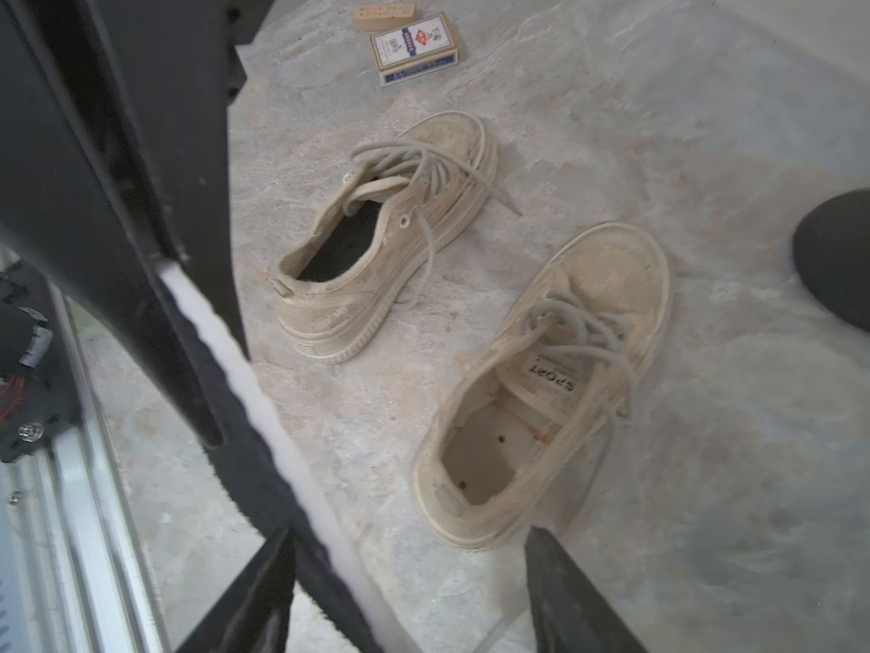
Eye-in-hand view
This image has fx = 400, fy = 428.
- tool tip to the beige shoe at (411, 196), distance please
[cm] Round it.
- 23 centimeters
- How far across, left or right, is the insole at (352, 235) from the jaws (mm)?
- Left: 47 millimeters
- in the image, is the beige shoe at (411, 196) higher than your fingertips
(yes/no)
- Yes
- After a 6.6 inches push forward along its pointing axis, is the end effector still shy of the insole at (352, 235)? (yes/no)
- Yes
